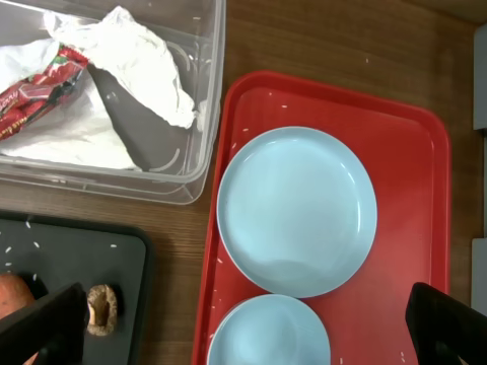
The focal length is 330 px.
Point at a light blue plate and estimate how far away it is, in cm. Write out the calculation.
Location: (297, 216)
Endpoints: (281, 293), (313, 129)
Span in the image = √((313 − 281)² + (293 − 129)²) = 167 px
Actual span ≈ 18.4 cm
Depth = focal length × actual span ÷ span in the image = 330 × 18.4 ÷ 167 = 36.4 cm
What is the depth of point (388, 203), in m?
0.407
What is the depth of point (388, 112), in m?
0.421
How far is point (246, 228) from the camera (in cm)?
35.6
